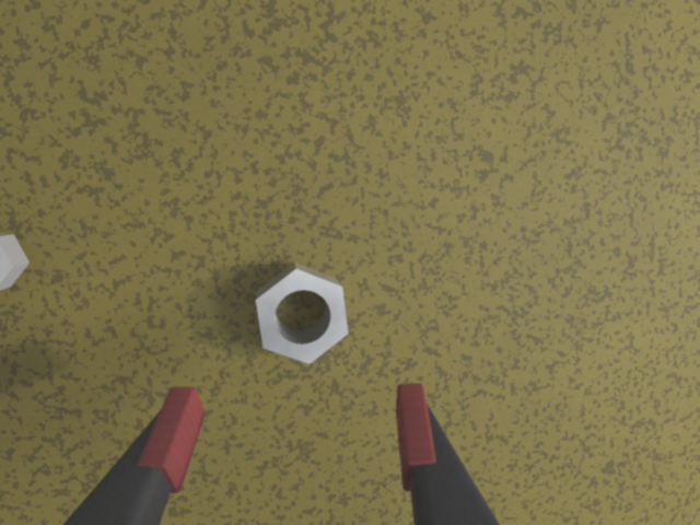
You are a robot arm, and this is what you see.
depth of the nut at (310,337)
(Unit: millimetres)
165
Is the surface at (85,128) nearer the camera than the surface at (654,106), or is it the reverse?
surface at (85,128)
Can you see whether the surface at (48,44) or the surface at (671,340) is farther from the camera?
surface at (671,340)
Is distance camera to the surface at (35,438) smaller than 300 mm?
Yes
Distance of the surface at (604,13) from the lens in millimetres?
177
Please verify whether the lens is less than 100 mm from the surface at (537,305).
No
